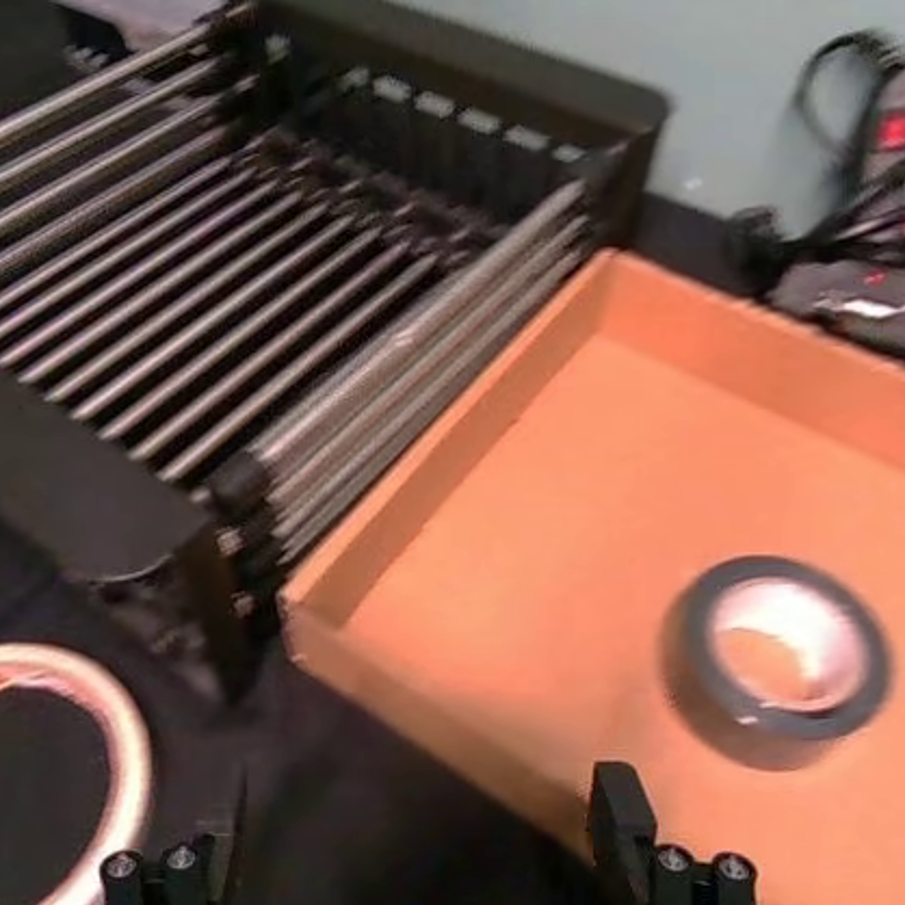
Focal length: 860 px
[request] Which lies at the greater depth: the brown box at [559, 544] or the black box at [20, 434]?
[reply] The brown box
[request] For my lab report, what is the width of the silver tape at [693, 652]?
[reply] Around 0.061 m
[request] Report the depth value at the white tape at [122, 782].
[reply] Around 0.238 m
